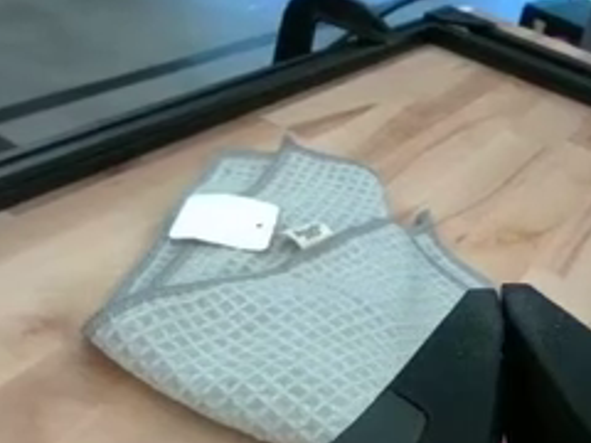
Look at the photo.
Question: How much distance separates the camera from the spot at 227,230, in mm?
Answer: 414

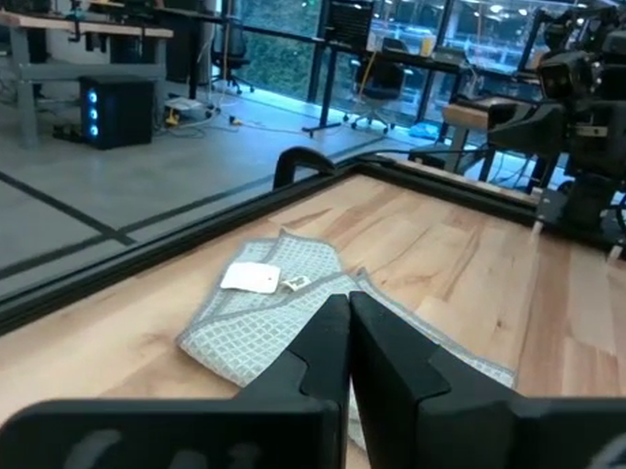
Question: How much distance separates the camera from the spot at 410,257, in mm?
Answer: 531

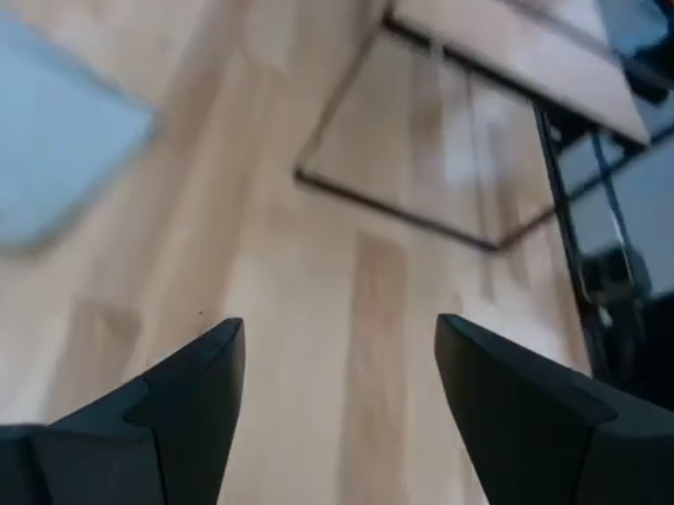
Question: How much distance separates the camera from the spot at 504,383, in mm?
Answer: 79

